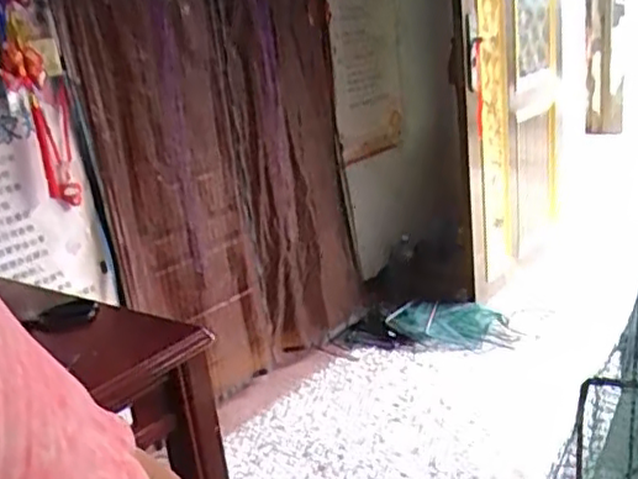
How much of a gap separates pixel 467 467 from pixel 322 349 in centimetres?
77.4

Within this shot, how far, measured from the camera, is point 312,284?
2.411m

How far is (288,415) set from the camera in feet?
7.099

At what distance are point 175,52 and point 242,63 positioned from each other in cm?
20.6

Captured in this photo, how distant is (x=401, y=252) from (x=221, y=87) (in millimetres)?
977

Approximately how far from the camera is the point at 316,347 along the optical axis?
2.492 m

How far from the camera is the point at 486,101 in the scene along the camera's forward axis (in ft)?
7.794

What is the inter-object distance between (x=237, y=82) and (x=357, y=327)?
1.001 metres

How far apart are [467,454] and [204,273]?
2.987ft

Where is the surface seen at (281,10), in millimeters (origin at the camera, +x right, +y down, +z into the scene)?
(-105, -654, 2053)

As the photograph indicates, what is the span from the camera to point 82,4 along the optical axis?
67.13 inches

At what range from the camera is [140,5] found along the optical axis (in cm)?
183.1

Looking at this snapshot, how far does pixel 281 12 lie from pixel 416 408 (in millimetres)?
1219

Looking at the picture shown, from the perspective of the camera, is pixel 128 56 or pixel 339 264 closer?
pixel 128 56

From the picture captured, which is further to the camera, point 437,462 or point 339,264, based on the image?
point 339,264

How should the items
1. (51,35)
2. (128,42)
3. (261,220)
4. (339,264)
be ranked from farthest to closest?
(339,264)
(261,220)
(128,42)
(51,35)

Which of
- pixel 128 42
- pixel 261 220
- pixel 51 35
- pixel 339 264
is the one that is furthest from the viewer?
pixel 339 264

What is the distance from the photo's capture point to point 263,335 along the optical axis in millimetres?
2327

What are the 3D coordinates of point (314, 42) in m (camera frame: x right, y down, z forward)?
(-0.015, -0.599, 2.184)

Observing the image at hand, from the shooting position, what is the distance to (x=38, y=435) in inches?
9.35

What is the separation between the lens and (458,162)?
2501 millimetres

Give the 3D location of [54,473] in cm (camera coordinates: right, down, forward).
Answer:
(-8.6, 7.7, 23.8)

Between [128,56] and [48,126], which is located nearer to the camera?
[48,126]
